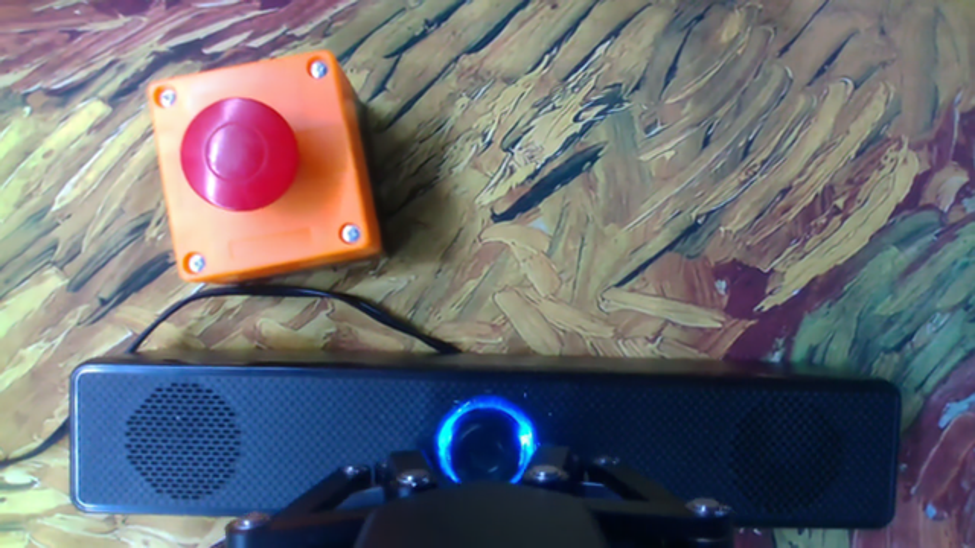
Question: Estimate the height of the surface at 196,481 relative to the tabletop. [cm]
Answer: 5.2 centimeters

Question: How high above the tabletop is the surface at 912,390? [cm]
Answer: 0.0 centimeters

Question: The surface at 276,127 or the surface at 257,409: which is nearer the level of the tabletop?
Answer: the surface at 257,409

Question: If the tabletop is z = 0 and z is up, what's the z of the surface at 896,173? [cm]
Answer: 0.0 centimeters

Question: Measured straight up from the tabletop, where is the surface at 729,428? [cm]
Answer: 5.6 centimeters

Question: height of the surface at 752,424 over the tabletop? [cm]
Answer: 5.7 centimeters

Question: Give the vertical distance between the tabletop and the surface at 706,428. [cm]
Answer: 5.6 centimeters

